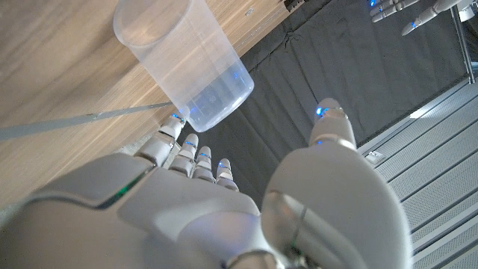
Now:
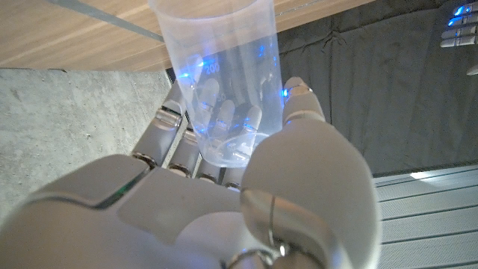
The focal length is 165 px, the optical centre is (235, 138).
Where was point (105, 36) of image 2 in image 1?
[120, 125]
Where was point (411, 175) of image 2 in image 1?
[411, 116]
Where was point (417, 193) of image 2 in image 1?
[425, 130]
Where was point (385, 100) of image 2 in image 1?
[355, 66]
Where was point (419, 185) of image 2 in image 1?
[423, 122]
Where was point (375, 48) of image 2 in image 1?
[327, 30]
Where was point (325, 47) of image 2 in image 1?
[286, 47]
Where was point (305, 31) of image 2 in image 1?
[265, 43]
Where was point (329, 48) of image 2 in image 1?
[290, 46]
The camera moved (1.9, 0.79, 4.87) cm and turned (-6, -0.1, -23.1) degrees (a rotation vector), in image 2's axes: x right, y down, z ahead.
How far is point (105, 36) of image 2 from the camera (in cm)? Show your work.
Match in image 1: (120, 125)
Lens distortion: small, but non-square pixels can throw off triangulation
Depth by eye: about 26.4 cm
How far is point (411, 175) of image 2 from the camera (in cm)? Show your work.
Match in image 1: (411, 116)
Lens distortion: small
With the camera's turn undone = (411, 116) rotated by (6, 0.1, 23.1) degrees = (409, 170)
Parallax in y = 170 - 175 = -5 px, too small to triangulate
Depth by eye: about 185.2 cm
